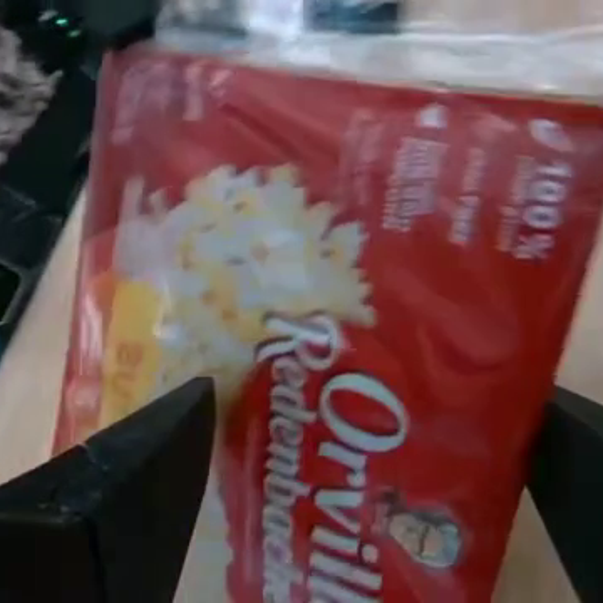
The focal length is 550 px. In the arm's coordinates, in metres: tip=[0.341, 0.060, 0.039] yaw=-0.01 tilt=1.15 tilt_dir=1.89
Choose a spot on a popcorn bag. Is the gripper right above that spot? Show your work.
Popcorn bag: pixel (342, 231)
Spot straight below the gripper: (356, 396)
Offset right in the picture: about 0.015 m, after correcting for the viewing angle (in raw pixels, the point is left of the landing spot)
Offset up in the picture: about 0.014 m
Picture right, in the arm's axes = (cos(yaw), sin(yaw)) = (cos(-0.01), sin(-0.01)) = (1.000, -0.010)
Picture up, in the arm's axes = (-sin(yaw), cos(yaw)) = (0.010, 1.000)
Move = offset right * picture right + offset up * picture up = 0.015 * (1.000, -0.010) + 0.014 * (0.010, 1.000) = (0.015, 0.014) m
Goal = tip + move = (0.341, 0.060) + (0.015, 0.014) = (0.356, 0.074) m
Length of the move = sqrt(0.015^2 + 0.014^2) = 0.021 m
Lined up (within 0.02 m)? 0.021 >= 0.02, so no
